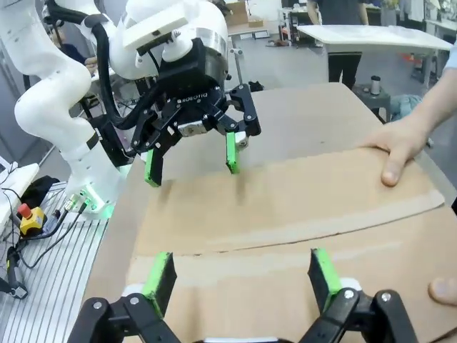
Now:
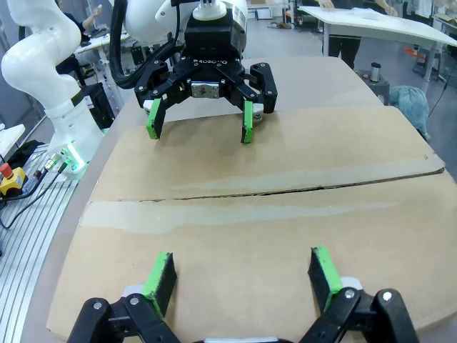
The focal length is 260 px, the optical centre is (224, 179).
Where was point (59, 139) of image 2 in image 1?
[77, 181]
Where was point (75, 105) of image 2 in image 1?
[91, 148]
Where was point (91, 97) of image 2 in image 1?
[99, 129]
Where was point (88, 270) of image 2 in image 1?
hidden
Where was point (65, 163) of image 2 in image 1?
[85, 204]
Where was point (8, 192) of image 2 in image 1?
[28, 232]
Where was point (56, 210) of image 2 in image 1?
[80, 250]
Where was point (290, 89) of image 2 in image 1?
[301, 125]
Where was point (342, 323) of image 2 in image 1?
on the gripper
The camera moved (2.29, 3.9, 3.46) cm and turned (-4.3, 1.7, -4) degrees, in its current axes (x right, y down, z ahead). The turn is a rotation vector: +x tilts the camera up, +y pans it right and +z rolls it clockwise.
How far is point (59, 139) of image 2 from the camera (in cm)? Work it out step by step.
Same point in image 1: (77, 181)
Lens distortion: too large to triangulate
Depth ≈ 67.3 cm
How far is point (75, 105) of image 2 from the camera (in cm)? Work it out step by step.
Same point in image 1: (91, 148)
Lens distortion: too large to triangulate
Depth ≈ 62.6 cm
